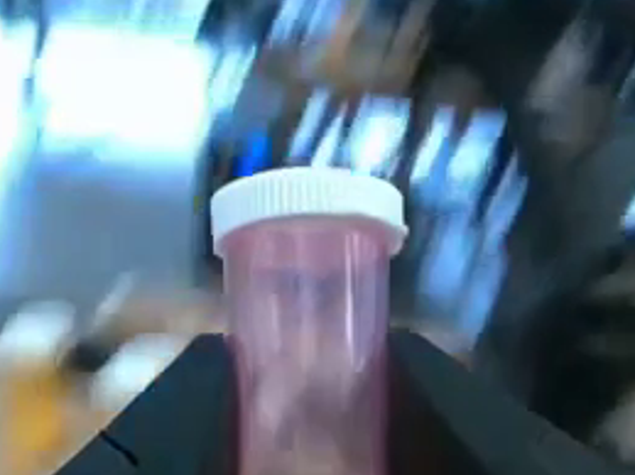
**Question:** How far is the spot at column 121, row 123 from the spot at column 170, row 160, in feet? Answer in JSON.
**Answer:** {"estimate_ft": 1.3}

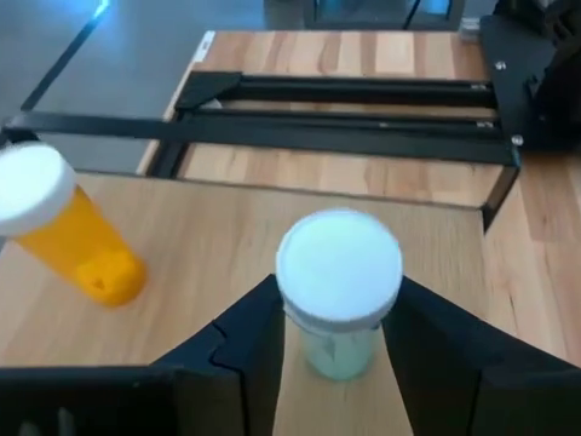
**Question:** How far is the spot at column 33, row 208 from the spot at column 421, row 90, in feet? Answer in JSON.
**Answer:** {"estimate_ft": 1.2}

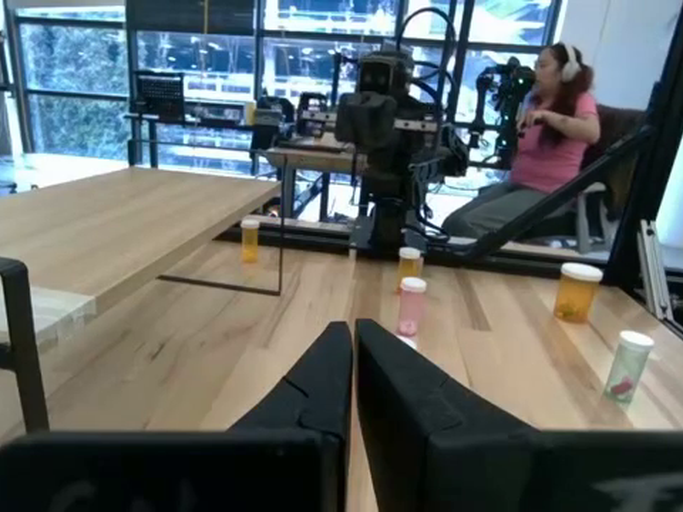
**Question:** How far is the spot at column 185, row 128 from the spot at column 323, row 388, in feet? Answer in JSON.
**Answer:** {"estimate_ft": 14.9}

